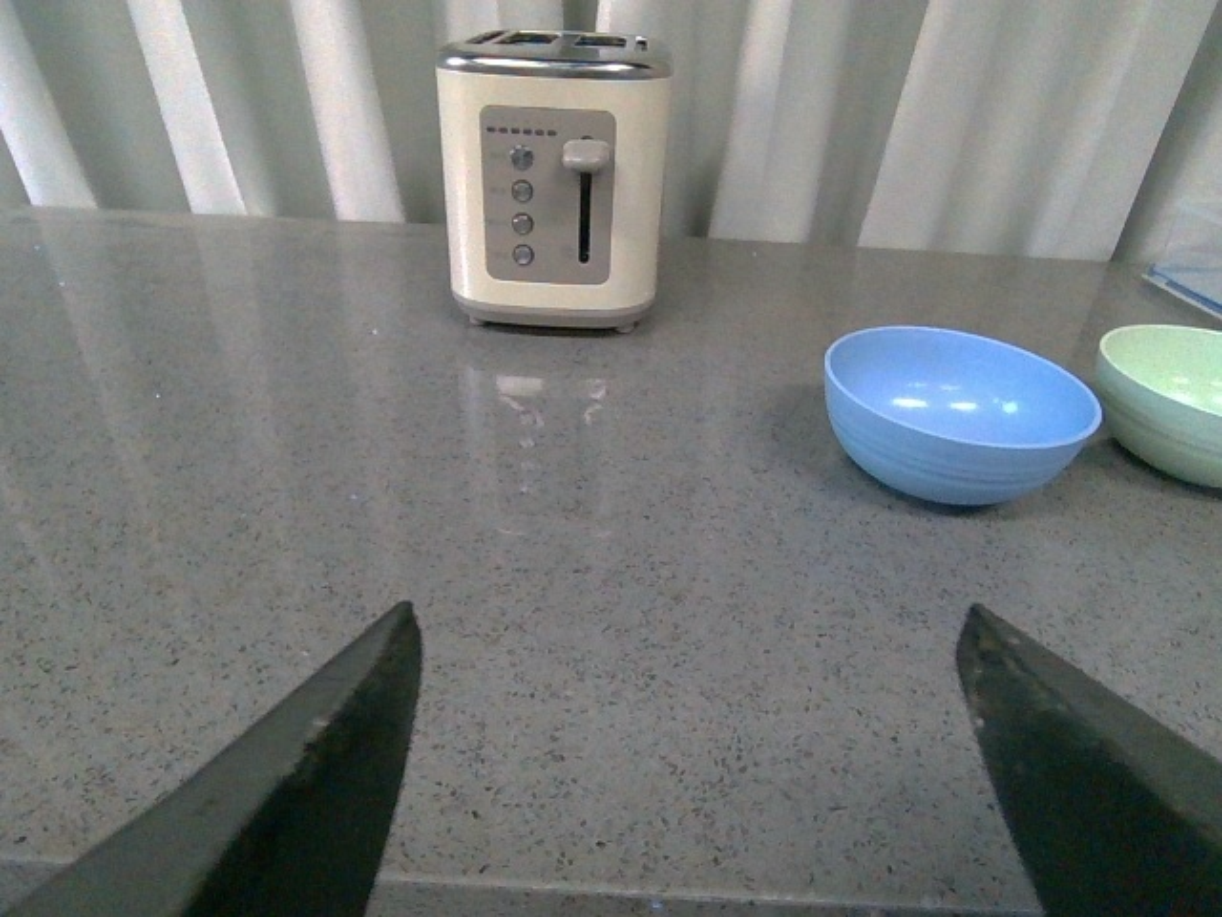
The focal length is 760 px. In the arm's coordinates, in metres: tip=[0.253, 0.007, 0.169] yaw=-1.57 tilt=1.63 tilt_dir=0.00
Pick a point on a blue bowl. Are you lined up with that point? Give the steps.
Blue bowl: at (961, 419)
Spot straight below the gripper: below the picture
Gap right in the picture ≈ 0.197 m
Gap up in the picture ≈ 0.318 m
Picture right, in the arm's axes = (cos(yaw), sin(yaw)) = (cos(-1.57), sin(-1.57)) = (0.001, -1.000)
Picture up, in the arm's axes = (-sin(yaw), cos(yaw)) = (1.000, 0.001)
Move = gap right · picture right + gap up · picture up = 0.197 · (0.001, -1.000) + 0.318 · (1.000, 0.001) = (0.318, -0.197) m
Goal = tip + move = (0.253, 0.007) + (0.318, -0.197) = (0.571, -0.190) m
Length of the move = √(0.318² + (-0.197)²) = 0.374 m
Lined up (within 0.02 m)? 0.374 ≥ 0.02, so no
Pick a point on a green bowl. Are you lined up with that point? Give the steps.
Green bowl: at (1177, 444)
Spot straight below the gripper: below the picture
Gap right in the picture ≈ 0.294 m
Gap up in the picture ≈ 0.276 m
Picture right, in the arm's axes = (cos(yaw), sin(yaw)) = (cos(-1.57), sin(-1.57)) = (0.001, -1.000)
Picture up, in the arm's axes = (-sin(yaw), cos(yaw)) = (1.000, 0.001)
Move = gap right · picture right + gap up · picture up = 0.294 · (0.001, -1.000) + 0.276 · (1.000, 0.001) = (0.276, -0.294) m
Goal = tip + move = (0.253, 0.007) + (0.276, -0.294) = (0.529, -0.287) m
Length of the move = √(0.276² + (-0.294)²) = 0.403 m
Lined up (within 0.02 m)? 0.403 ≥ 0.02, so no
